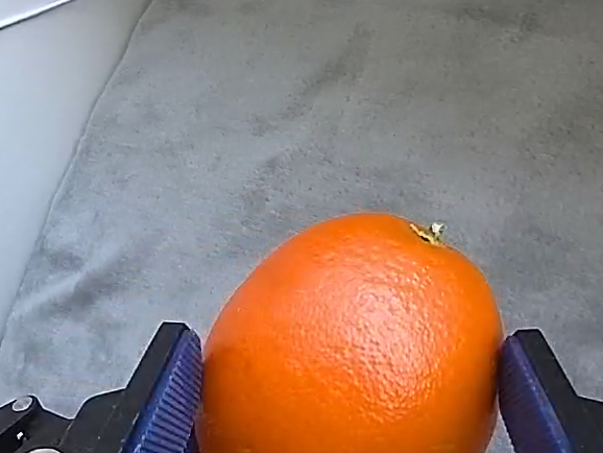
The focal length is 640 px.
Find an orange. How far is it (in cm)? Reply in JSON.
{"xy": [347, 405], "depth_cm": 10.2}
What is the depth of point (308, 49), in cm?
28.6
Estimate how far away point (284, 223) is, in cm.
26.2
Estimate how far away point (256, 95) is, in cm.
29.3
